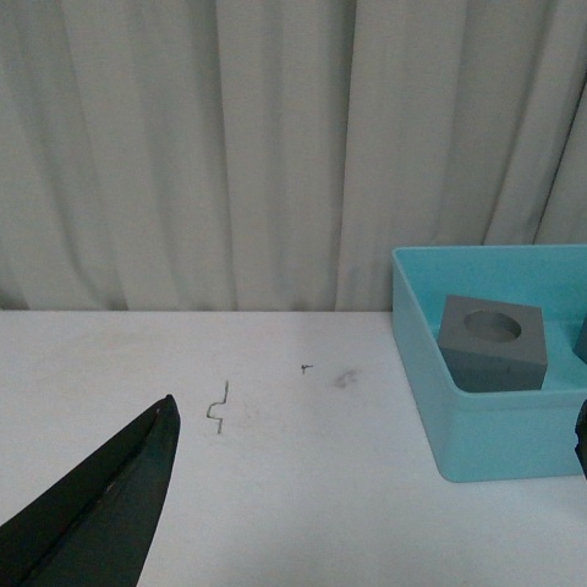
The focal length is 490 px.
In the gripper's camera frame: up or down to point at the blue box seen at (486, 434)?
Down.
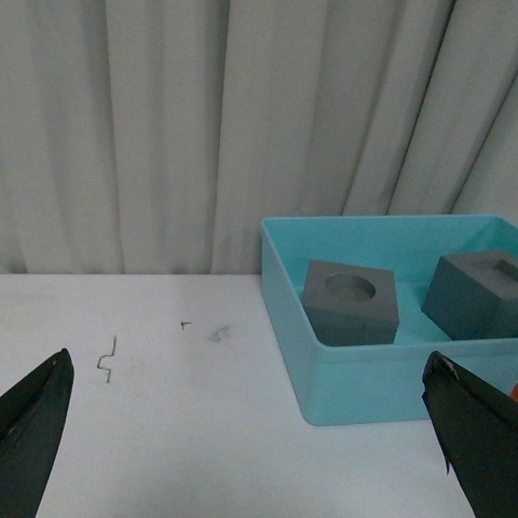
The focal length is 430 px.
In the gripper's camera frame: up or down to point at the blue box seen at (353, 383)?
Down.
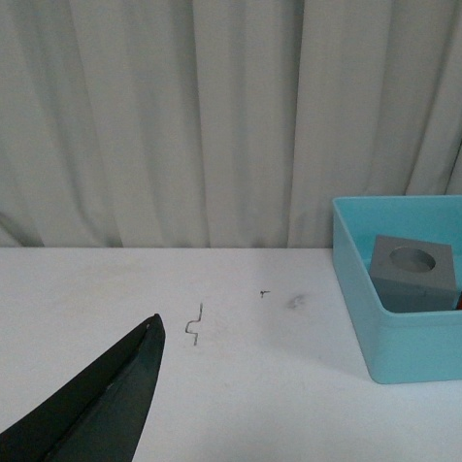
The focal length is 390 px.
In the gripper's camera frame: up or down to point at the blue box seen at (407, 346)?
Down.
